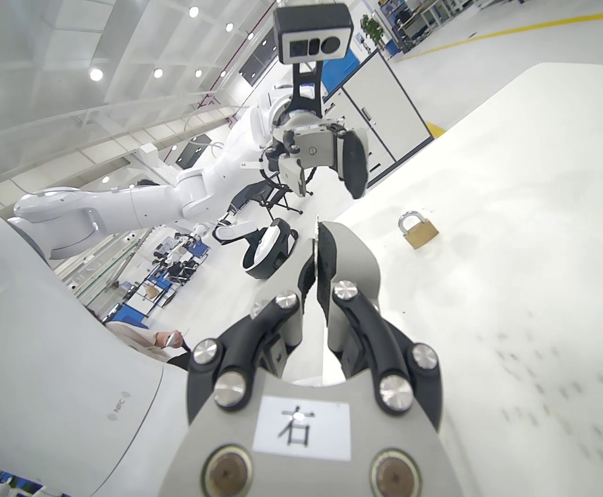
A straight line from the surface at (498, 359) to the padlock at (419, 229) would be 0.19 m long.
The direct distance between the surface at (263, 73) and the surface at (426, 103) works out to 4.76 m.
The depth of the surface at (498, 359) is 0.19 m.
